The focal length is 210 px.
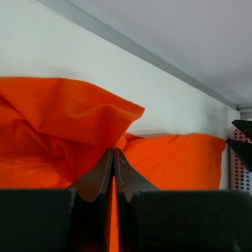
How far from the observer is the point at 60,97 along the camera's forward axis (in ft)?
0.611

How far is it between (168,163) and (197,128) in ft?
0.478

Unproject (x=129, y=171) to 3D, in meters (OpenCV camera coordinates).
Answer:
(0.000, 0.021, 0.097)

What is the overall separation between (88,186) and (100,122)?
8.5 cm

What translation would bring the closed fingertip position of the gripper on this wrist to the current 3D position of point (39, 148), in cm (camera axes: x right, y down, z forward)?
(-5.2, -0.3, 3.2)

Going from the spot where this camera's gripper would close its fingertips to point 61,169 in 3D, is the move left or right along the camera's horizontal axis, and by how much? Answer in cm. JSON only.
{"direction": "left", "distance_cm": 3.4}

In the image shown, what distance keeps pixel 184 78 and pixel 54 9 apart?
1.020ft

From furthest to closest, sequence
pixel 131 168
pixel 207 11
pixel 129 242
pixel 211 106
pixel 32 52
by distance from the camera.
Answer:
pixel 211 106 → pixel 207 11 → pixel 32 52 → pixel 131 168 → pixel 129 242

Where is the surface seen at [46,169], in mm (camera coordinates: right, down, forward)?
(-74, 40, 182)

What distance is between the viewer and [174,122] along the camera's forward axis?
38.5cm

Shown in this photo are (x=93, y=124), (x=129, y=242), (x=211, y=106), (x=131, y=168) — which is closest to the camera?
(x=129, y=242)

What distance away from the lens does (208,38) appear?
337 mm

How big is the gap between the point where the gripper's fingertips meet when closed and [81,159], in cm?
3.0

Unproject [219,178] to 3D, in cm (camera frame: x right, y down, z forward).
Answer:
(23.4, 13.2, 53.5)

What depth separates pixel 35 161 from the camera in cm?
17.4

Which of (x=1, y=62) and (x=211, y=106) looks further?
(x=211, y=106)

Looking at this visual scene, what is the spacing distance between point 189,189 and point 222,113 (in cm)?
28.3

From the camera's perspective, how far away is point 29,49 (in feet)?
0.608

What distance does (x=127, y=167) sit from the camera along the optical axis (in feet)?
0.338

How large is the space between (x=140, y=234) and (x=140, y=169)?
0.889 ft

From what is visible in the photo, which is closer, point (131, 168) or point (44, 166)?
point (131, 168)

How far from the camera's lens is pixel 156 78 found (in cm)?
34.4

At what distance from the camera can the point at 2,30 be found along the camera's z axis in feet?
0.552

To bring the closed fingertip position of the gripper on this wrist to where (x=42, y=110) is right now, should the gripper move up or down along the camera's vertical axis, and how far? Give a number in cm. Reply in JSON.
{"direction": "up", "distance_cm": 3.7}

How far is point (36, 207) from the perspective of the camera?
0.030 m

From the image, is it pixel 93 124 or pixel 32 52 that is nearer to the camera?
pixel 93 124

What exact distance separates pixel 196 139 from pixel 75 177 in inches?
12.79
